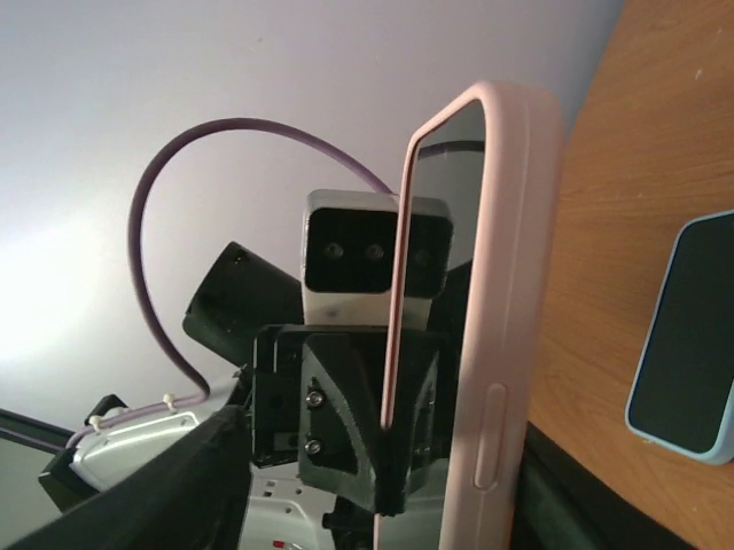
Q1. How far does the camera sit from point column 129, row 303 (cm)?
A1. 70.1 cm.

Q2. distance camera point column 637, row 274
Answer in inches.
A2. 14.1 in.

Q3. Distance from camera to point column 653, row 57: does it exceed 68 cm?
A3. No.

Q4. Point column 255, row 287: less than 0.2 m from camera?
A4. No.

